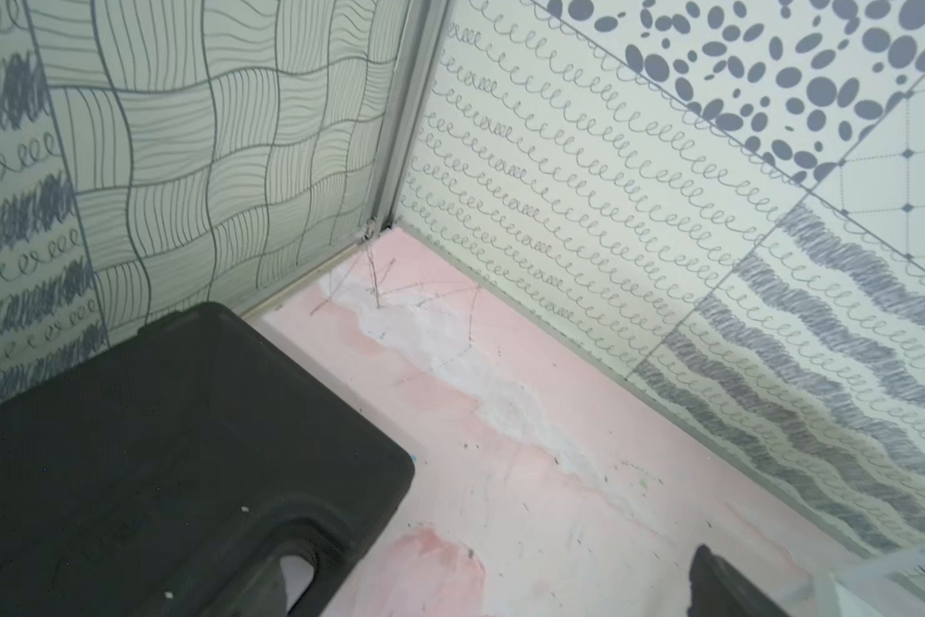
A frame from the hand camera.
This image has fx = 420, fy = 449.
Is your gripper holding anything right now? I can't see it holding anything; only a blurry dark tip and a pale part that may belong to it show at the bottom right.
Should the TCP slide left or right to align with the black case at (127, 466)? Left.
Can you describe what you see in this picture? A black plastic case-like object lies on a pink and white stained surface in a corner between two pale panels covered with dark doodle-like patterns.
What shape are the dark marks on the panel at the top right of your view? They are rounded, mostly oval spots.
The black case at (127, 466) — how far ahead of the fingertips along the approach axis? 9.9 centimetres.
